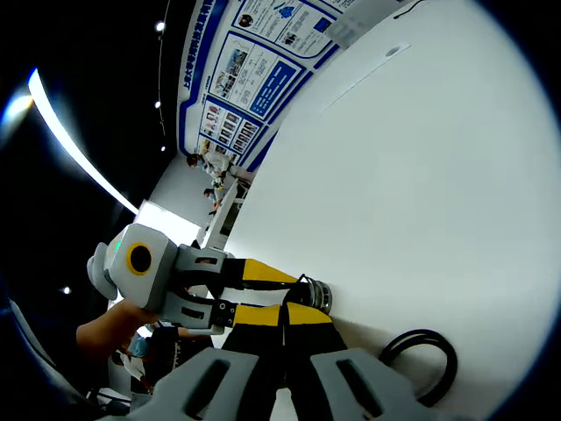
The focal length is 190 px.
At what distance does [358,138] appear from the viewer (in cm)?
20.3

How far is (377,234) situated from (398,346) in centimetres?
8.0

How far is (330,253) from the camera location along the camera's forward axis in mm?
161

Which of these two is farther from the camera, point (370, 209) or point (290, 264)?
point (290, 264)

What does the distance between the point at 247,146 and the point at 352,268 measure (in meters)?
3.484

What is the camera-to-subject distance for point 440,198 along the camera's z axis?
85 mm

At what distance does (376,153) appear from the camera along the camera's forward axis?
0.161 m

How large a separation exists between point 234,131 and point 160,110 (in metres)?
1.516

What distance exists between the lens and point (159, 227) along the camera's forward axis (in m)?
3.476

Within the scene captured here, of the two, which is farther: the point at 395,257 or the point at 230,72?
the point at 230,72

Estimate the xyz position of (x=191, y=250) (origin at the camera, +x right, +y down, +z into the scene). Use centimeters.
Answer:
(-9.5, 3.4, 17.1)

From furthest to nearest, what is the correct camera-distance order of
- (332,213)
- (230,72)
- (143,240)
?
1. (230,72)
2. (332,213)
3. (143,240)

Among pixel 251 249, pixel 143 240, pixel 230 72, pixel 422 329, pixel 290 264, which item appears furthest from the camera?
pixel 230 72

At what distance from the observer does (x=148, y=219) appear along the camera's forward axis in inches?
132.50

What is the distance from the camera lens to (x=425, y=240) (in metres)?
0.086

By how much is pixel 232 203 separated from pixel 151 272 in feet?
6.995

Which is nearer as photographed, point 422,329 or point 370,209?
point 422,329

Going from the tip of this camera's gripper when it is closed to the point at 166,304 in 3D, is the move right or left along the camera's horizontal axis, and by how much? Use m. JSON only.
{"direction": "left", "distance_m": 0.117}

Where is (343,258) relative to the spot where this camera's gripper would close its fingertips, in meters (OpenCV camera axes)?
(0.044, -0.028, 0.019)

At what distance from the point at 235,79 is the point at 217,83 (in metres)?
0.311

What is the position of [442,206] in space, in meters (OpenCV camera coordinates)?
(0.096, -0.006, 0.082)

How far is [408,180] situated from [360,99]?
8.32 inches

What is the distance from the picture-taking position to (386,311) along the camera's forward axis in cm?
8.8

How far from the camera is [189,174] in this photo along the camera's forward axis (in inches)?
157.53

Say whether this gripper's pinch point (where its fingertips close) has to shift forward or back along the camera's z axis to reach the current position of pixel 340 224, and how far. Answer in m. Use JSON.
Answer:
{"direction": "forward", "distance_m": 0.042}

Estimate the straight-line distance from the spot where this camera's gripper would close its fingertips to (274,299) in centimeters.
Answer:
8.7

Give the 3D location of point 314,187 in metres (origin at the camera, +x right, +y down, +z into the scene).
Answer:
(0.041, -0.041, 0.251)
